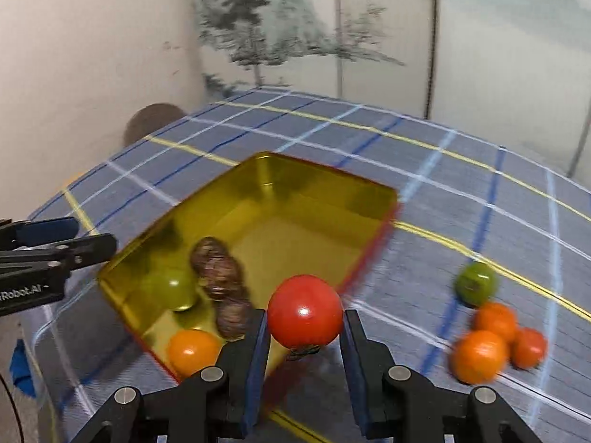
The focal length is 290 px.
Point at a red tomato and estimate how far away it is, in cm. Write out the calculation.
Location: (304, 312)
Edges: (267, 315), (341, 306)
Span in the image = sqrt((341 - 267)^2 + (315 - 306)^2) = 75 px
True span ≈ 2.9 cm
Depth = focal length * true span / span in the image = 290 * 2.9 / 75 = 11.2 cm
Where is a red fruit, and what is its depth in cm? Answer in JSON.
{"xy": [528, 351], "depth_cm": 15.8}
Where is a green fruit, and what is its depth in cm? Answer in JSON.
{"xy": [475, 284], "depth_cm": 20.2}
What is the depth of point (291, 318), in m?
0.104
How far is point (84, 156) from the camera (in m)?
1.270
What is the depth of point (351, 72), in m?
1.013
